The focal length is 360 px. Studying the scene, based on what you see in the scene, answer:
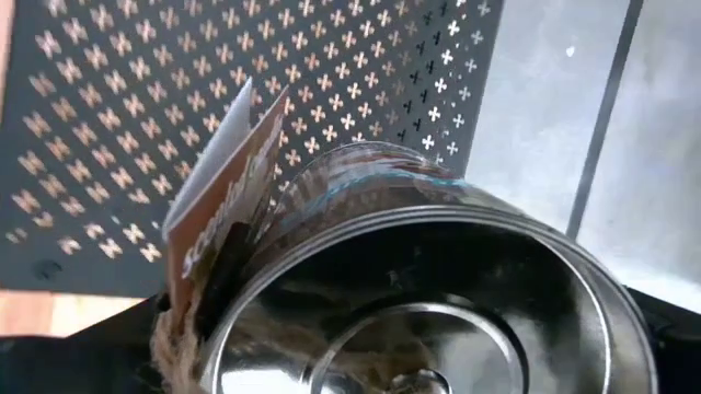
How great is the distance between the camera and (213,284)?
0.076 meters

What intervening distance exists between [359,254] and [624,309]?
0.050m

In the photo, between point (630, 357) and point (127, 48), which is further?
point (127, 48)

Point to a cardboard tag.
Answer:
[225, 187]

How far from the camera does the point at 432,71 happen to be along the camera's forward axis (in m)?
0.197

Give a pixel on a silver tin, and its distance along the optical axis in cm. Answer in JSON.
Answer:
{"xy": [439, 296], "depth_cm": 7.9}

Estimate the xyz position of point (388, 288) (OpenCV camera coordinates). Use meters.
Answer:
(0.007, 0.020, 0.078)

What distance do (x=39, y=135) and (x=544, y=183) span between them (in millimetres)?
1457

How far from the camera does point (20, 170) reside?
14.4cm

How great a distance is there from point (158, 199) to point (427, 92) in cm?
14.9

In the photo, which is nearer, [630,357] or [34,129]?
[630,357]

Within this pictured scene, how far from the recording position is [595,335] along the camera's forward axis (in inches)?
2.80

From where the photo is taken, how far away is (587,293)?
0.073m

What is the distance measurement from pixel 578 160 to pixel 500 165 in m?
0.376

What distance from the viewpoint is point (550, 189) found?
4.421 ft

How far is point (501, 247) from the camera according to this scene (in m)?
0.075

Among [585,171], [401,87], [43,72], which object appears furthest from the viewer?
[585,171]

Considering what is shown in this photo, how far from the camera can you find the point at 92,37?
14.8cm

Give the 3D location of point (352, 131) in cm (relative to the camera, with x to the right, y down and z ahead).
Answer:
(-0.3, -3.5, 19.0)
